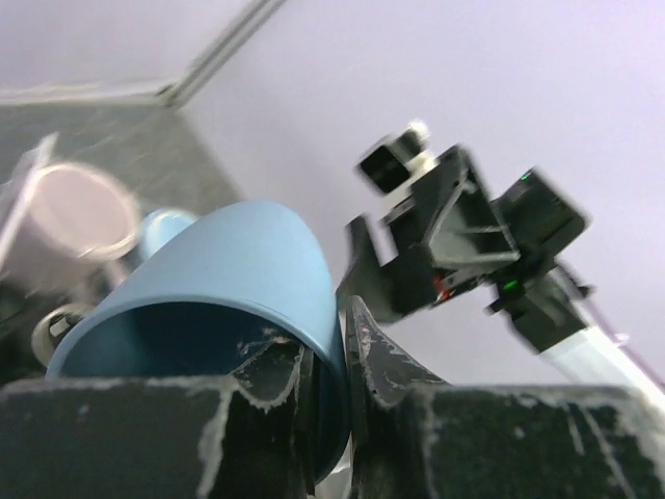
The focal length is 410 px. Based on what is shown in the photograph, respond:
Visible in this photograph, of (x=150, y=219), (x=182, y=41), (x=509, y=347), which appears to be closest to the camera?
(x=150, y=219)

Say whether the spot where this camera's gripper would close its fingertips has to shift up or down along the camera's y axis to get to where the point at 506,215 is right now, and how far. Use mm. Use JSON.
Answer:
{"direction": "up", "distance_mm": 48}

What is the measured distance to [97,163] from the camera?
1.853 ft

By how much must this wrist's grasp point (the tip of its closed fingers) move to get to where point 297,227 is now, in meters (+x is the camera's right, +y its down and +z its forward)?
(-0.014, -0.028, 0.013)

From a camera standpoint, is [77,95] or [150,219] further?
[77,95]

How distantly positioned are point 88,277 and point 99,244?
0.03 metres

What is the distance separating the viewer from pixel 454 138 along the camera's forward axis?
705 millimetres

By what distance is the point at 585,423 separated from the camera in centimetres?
3.2

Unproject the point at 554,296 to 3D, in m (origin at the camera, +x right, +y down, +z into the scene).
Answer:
(0.199, 0.044, 0.371)

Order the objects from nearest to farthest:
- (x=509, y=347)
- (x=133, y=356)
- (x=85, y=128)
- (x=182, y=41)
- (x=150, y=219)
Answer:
1. (x=133, y=356)
2. (x=150, y=219)
3. (x=85, y=128)
4. (x=182, y=41)
5. (x=509, y=347)

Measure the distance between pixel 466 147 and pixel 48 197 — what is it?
0.61 meters

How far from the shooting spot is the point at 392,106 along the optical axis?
0.72 m

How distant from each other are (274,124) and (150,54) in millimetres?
240

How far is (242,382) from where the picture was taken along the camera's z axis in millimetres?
74

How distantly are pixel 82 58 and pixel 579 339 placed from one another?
0.69m

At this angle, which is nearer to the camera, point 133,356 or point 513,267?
point 133,356

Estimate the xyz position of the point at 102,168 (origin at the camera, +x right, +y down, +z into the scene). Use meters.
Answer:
(-0.333, -0.112, 0.566)

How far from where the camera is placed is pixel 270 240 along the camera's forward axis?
12.9 cm

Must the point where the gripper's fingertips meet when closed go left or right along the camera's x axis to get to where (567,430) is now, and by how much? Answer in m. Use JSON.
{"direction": "right", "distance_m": 0.021}

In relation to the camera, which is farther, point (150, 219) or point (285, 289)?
point (150, 219)

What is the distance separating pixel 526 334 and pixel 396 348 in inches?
13.51

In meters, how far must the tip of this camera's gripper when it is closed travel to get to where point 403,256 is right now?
0.21

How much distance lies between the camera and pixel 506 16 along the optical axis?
2.047 feet

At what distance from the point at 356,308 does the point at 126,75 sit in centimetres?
69.4

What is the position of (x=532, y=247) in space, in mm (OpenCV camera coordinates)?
(158, -1, 330)

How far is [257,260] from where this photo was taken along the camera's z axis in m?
0.11

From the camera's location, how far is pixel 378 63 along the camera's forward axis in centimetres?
70.2
